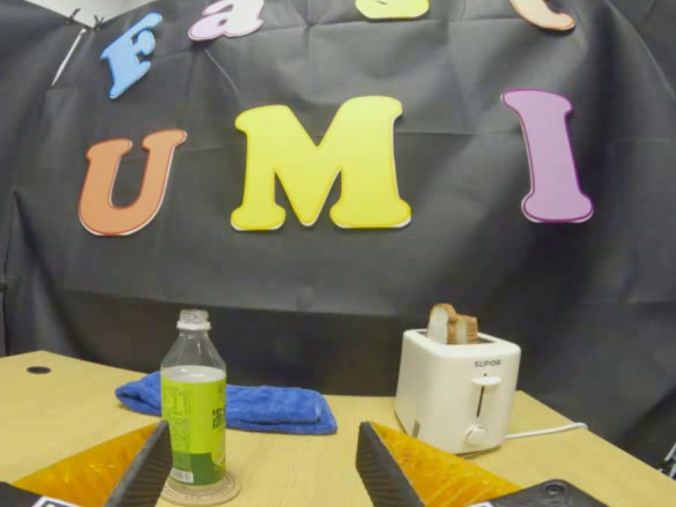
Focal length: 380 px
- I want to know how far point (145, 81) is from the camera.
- 91.0 centimetres
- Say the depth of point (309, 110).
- 75.9 centimetres
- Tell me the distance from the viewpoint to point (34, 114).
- 92.9 centimetres
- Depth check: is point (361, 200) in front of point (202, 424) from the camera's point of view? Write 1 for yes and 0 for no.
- 0
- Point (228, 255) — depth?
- 71.1 centimetres
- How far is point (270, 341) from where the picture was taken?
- 67.0 centimetres
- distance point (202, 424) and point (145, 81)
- 110.3 centimetres
